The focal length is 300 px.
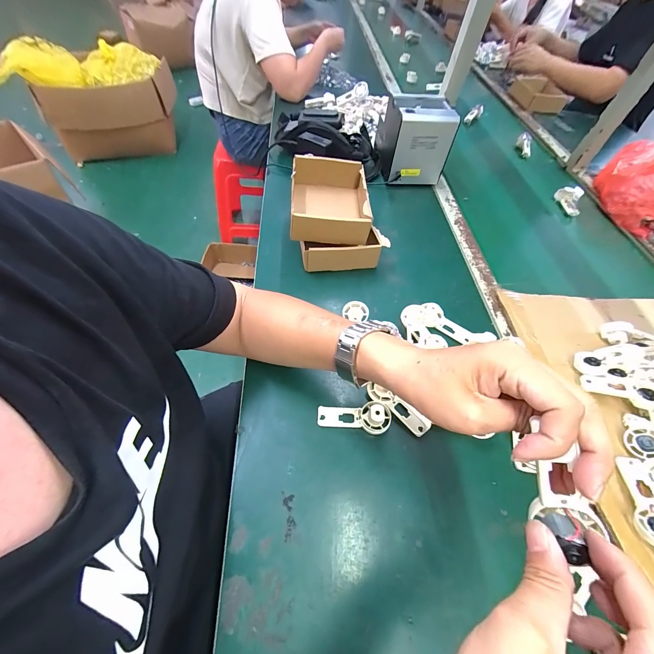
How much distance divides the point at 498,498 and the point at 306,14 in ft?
6.97

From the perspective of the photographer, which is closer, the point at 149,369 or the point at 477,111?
the point at 149,369

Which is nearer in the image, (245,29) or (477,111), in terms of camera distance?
(245,29)

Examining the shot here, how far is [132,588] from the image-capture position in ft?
0.75

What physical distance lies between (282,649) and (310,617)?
0.03 metres

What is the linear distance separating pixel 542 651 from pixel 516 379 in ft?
0.41

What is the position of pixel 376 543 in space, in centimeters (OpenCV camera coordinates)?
(5.3, 23.3, 32.5)

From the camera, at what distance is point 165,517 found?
0.30 meters

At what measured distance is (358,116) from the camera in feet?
2.71

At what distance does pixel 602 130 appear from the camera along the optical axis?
0.80 metres

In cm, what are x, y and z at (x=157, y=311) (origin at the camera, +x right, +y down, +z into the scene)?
(-15.7, -1.5, 28.0)

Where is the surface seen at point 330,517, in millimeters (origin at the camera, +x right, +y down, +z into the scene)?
(3, 211, 334)

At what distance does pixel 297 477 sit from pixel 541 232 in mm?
798

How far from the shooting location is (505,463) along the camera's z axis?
376mm

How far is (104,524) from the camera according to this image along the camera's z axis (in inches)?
7.75

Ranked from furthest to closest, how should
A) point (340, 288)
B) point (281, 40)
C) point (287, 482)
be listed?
point (281, 40)
point (340, 288)
point (287, 482)

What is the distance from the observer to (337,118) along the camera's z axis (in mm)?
690

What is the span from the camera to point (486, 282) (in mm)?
557

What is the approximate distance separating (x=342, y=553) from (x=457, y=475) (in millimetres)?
161

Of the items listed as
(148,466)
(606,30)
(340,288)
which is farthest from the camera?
(606,30)

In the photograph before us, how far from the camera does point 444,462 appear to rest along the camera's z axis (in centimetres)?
37.4

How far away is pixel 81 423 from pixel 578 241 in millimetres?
947

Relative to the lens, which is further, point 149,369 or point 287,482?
point 287,482
